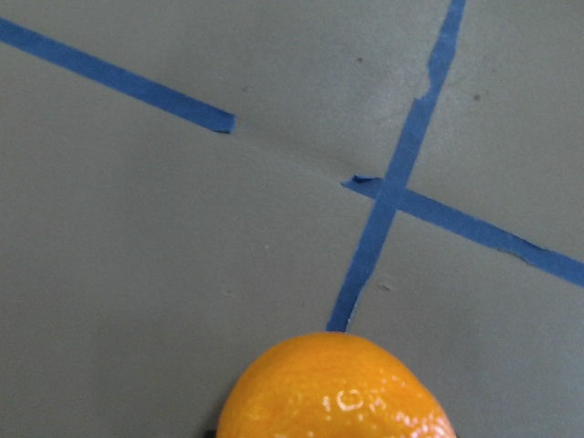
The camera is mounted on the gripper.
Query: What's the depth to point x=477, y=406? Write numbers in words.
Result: sixteen centimetres
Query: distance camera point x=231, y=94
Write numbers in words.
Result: eighteen centimetres
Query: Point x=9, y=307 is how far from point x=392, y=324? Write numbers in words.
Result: fifteen centimetres
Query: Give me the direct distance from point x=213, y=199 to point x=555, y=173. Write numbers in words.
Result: fifteen centimetres
